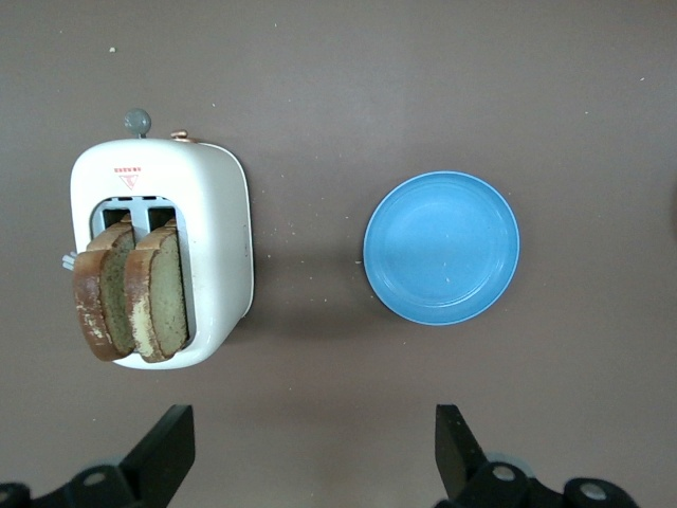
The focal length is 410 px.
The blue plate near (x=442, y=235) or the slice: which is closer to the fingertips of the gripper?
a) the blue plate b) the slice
b) the slice
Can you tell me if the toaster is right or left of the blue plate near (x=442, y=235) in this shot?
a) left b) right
a) left
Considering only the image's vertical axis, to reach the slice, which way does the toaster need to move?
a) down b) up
a) down
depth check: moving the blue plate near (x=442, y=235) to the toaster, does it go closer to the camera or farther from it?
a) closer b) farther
a) closer
